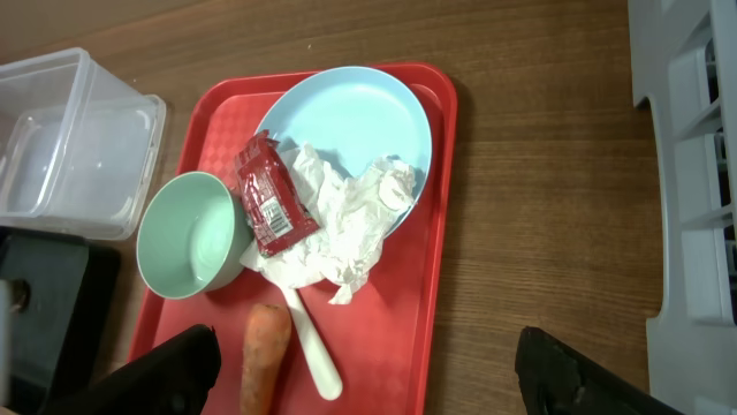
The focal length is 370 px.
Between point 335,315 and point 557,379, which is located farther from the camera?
point 335,315

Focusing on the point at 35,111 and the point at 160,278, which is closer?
the point at 160,278

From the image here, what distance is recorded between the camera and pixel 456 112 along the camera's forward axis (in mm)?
311

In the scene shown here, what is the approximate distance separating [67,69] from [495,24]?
18.21 inches

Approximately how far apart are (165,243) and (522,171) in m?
0.347

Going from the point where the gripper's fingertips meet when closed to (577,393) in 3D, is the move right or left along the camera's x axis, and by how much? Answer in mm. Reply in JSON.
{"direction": "right", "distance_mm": 40}

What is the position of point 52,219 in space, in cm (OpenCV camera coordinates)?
(-31.3, 1.3, 37.1)

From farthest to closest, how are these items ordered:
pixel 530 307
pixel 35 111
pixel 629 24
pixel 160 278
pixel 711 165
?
pixel 35 111 → pixel 160 278 → pixel 629 24 → pixel 530 307 → pixel 711 165

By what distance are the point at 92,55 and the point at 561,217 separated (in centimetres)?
68.1

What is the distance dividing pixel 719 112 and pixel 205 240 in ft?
1.333

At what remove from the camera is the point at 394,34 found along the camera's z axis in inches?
14.77

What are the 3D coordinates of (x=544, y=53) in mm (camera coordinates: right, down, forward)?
(152, -130, 314)

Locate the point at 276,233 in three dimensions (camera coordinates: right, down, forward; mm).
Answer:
(-74, 23, 317)

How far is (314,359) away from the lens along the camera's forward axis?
1.007 ft

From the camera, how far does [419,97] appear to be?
0.341m

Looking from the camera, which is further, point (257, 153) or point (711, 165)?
point (257, 153)

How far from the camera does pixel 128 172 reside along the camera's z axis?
0.437m

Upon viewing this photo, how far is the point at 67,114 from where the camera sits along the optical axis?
366 mm

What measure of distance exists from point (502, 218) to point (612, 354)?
0.377ft

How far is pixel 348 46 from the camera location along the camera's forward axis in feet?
1.287

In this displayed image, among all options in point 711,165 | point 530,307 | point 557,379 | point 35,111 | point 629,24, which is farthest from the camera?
point 35,111

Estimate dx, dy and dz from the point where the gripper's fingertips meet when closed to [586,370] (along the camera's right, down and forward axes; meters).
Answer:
(0.041, -0.005, -0.026)

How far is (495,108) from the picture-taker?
0.317 meters

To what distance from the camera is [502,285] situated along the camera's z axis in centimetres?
28.0

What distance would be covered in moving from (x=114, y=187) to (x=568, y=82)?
18.59 inches

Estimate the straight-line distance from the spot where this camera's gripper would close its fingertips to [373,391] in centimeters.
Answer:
22.5

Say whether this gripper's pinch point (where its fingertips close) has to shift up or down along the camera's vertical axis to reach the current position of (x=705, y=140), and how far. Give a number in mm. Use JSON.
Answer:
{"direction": "up", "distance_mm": 71}
